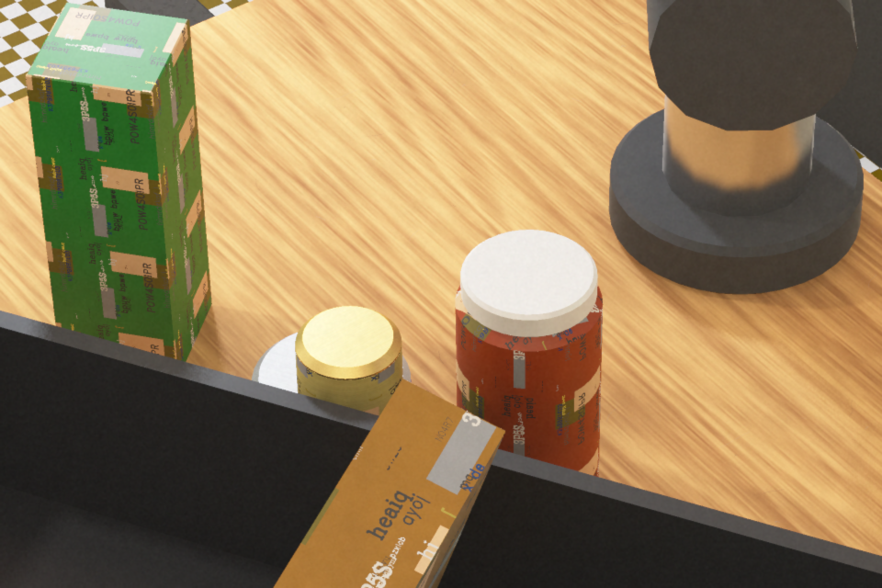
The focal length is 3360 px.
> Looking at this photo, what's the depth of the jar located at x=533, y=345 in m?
Looks like 1.66 meters.
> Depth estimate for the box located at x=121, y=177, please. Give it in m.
Roughly 1.75 meters from the viewpoint.
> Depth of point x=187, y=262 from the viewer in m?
It's roughly 1.82 meters from the lens.
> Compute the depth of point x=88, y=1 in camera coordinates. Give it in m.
3.50 meters or so.
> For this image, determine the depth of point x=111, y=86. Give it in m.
1.71 meters from the camera.
